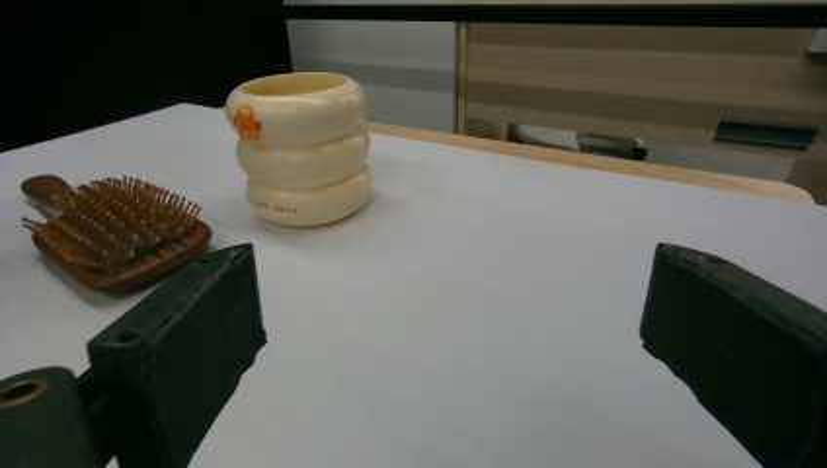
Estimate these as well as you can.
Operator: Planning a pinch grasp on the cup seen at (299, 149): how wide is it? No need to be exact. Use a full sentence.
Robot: The estimated width of the cup seen at (299, 149) is 4 in.
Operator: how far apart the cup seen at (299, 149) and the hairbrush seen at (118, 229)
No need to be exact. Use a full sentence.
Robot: The actual distance between the cup seen at (299, 149) and the hairbrush seen at (118, 229) is close to 5 in.
